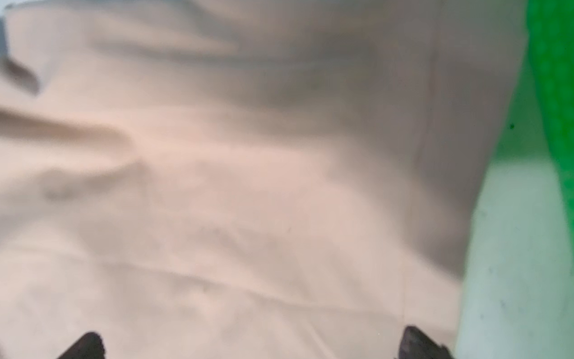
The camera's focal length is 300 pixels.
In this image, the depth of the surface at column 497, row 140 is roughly 15.1 centimeters.
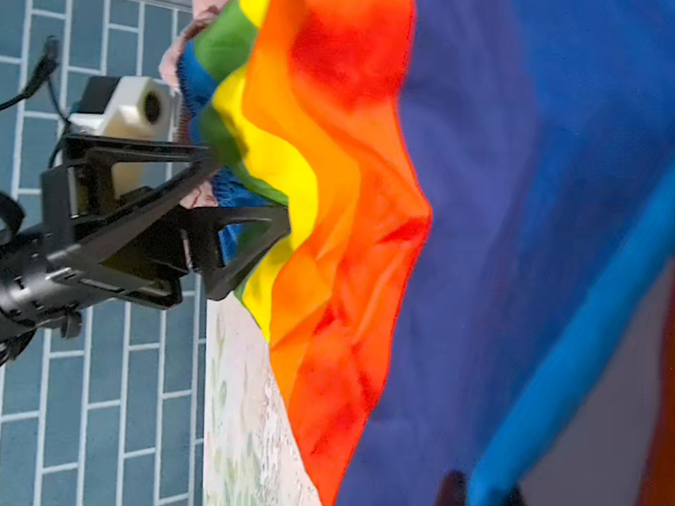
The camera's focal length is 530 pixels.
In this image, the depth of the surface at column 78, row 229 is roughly 32.4 centimeters.
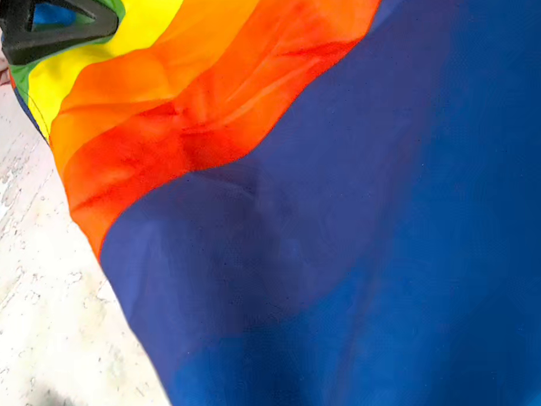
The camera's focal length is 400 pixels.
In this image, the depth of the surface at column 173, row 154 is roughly 18.0 centimeters.
